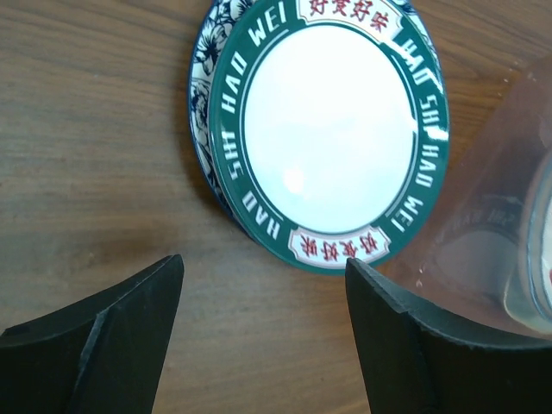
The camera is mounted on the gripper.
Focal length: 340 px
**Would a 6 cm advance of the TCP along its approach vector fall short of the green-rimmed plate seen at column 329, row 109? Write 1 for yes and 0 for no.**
1

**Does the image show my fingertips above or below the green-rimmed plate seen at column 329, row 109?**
below

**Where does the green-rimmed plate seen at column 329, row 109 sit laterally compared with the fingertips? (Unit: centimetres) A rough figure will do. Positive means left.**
-4

